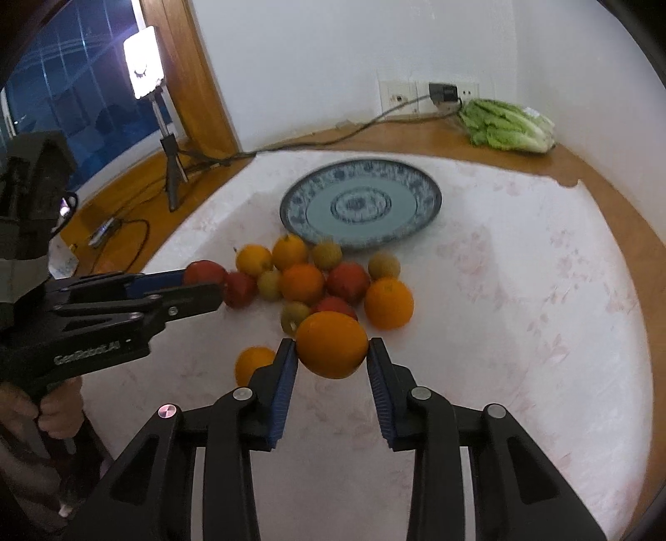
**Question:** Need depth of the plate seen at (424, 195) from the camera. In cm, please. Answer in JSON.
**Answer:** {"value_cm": 25.7}

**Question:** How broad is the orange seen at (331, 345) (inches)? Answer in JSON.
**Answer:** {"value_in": 1.3}

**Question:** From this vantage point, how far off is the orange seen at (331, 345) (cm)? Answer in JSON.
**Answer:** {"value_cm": 10.6}

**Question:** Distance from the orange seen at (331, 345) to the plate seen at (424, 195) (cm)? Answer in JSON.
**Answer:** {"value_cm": 21.6}

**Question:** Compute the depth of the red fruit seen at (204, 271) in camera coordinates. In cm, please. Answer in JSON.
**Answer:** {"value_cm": 15.3}

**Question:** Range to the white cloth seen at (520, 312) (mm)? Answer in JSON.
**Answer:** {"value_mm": 163}

